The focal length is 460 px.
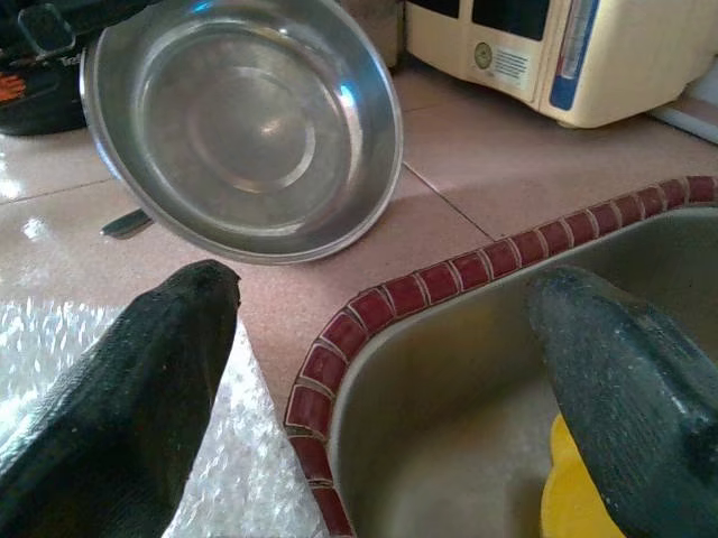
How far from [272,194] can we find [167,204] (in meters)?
0.059

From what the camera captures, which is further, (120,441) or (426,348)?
(426,348)

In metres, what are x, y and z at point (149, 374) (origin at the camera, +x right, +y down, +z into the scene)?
(-0.028, 0.015, 0.061)

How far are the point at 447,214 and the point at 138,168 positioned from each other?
0.166m

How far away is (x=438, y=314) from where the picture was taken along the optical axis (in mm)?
224

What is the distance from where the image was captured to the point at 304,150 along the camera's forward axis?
25.0 cm

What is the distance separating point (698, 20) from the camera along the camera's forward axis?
0.276 m

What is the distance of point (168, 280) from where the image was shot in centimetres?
8.3

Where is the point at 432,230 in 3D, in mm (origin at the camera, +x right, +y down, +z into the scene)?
(43, -18, 255)

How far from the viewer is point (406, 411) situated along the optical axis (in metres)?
0.247

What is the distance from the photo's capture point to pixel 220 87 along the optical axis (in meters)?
0.221

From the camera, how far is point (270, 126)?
237 millimetres

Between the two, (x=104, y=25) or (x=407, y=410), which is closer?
(x=104, y=25)

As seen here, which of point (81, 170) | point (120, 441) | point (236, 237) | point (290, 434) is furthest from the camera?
point (81, 170)

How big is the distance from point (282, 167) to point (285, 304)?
0.253ft

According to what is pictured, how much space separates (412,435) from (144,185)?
0.202m

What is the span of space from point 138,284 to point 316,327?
10.4 centimetres

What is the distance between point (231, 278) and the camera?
97 millimetres

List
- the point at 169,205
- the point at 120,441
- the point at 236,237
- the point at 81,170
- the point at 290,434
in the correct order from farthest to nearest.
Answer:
the point at 81,170
the point at 236,237
the point at 169,205
the point at 290,434
the point at 120,441

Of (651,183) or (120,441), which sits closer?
(120,441)

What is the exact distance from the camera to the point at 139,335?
6.6cm

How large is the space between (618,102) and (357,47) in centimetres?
17.6

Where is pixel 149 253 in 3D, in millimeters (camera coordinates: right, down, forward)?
(-118, -4, 254)
